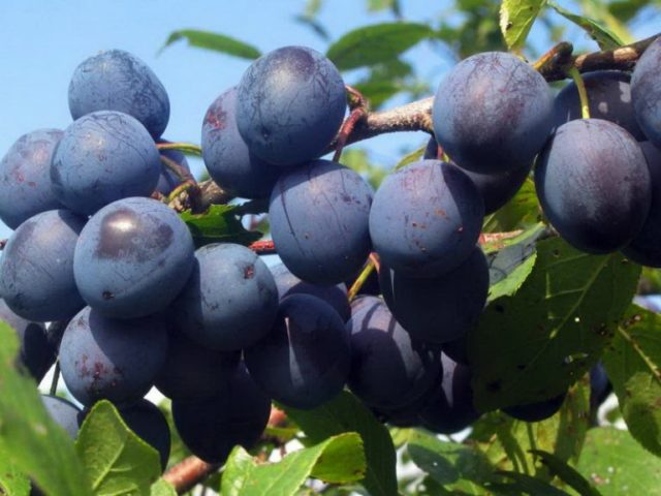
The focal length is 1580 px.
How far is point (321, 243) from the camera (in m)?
0.362
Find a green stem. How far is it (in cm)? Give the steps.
Position in the image: (580, 92)
Edge pixels: (573, 67), (588, 118)
Size in the image = √((588 - 573)² + (118 - 67)²) = 53 px
Real size ≈ 1.2 cm
Depth = focal length × real size / size in the image = 1580 × 1.2 / 53 = 35.8 cm
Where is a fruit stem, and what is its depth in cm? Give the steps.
Position in the image: (351, 120)
Edge pixels: (335, 161), (359, 92)
Size in the image = √((359 - 335)² + (161 - 92)²) = 73 px
Real size ≈ 1.8 cm
Depth = focal length × real size / size in the image = 1580 × 1.8 / 73 = 39.0 cm
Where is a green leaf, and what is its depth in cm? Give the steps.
Position in the image: (548, 327)
Edge pixels: (476, 405), (619, 254)
Size in the image = √((619 - 476)² + (405 - 254)²) = 208 px
Real size ≈ 5.5 cm
Depth = focal length × real size / size in the image = 1580 × 5.5 / 208 = 41.8 cm
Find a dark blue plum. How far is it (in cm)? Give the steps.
Position in the image: (594, 185)
Edge pixels: (578, 120), (608, 252)
Size in the image = √((608 - 578)² + (252 - 120)²) = 135 px
Real size ≈ 3.0 cm
Depth = focal length × real size / size in the image = 1580 × 3.0 / 135 = 35.1 cm
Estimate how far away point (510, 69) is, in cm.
34.9
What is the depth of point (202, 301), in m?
0.367
